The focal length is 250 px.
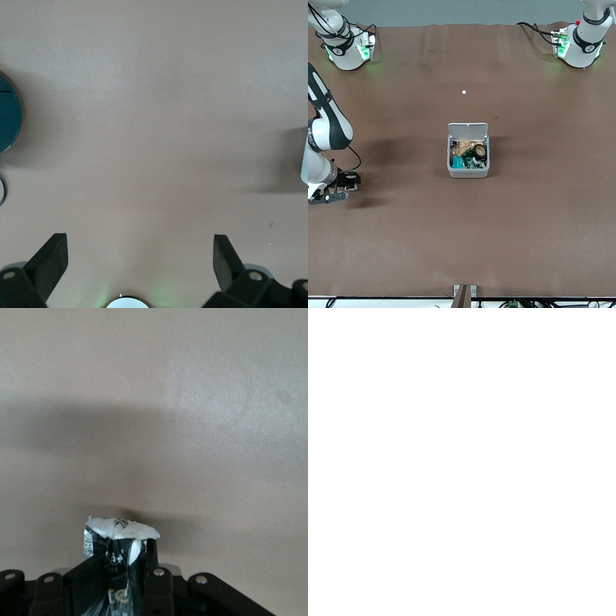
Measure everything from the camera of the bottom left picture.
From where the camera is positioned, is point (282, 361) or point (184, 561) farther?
point (184, 561)

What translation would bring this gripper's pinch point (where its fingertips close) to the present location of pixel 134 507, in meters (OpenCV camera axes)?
(0.003, -0.027, 0.018)

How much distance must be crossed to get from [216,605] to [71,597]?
2.17 inches

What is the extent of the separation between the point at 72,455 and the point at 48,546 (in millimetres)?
75

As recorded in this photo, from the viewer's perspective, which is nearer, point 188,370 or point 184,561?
point 188,370

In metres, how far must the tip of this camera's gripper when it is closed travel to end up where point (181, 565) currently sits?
0.048

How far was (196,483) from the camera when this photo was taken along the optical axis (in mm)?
177

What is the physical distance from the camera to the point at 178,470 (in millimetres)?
176

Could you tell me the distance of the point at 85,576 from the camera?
11.7 cm

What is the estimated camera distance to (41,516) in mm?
183

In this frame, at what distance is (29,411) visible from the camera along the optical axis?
0.559 feet

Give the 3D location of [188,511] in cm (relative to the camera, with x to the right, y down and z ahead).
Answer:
(2.5, 3.5, 18.0)

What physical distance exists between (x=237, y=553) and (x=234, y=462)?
2.72 inches

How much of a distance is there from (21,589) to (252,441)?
15.7 centimetres

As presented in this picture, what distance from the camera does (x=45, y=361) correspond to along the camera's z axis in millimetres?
165

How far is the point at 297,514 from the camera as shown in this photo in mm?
180

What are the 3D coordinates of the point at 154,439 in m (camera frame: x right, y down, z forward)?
(0.000, -0.016, 0.172)

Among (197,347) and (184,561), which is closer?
(197,347)

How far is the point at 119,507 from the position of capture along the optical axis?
181 mm

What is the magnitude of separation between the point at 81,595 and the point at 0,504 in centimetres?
12.7

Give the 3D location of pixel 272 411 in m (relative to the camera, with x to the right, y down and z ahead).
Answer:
(0.079, -0.034, 0.168)

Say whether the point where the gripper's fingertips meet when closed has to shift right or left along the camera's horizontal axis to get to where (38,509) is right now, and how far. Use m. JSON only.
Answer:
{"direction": "left", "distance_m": 0.069}

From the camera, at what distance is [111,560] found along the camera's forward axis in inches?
5.45

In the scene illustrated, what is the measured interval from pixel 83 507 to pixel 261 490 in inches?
5.08

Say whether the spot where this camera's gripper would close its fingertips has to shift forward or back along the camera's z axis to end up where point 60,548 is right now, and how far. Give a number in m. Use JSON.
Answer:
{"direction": "forward", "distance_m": 0.024}
